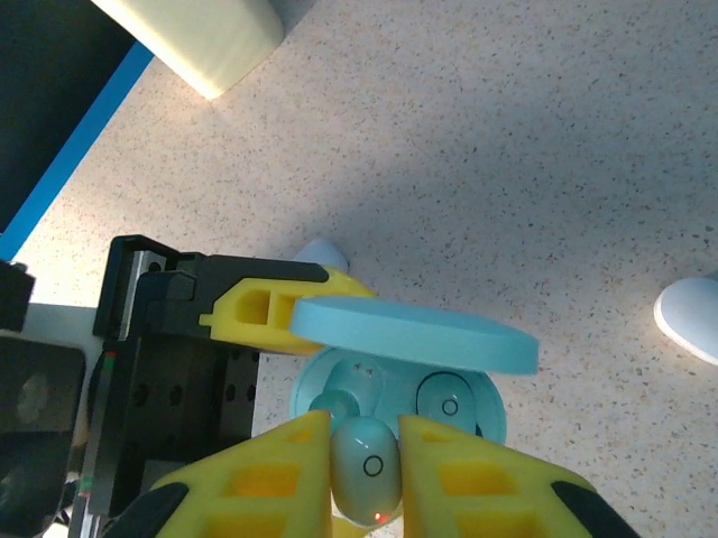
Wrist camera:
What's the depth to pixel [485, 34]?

Approximately 38.5 cm.

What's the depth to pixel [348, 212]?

Approximately 38.6 cm.

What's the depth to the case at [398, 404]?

Approximately 11.8 cm.

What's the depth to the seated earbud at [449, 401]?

Approximately 11.6 cm.

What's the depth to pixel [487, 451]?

Approximately 7.2 cm.

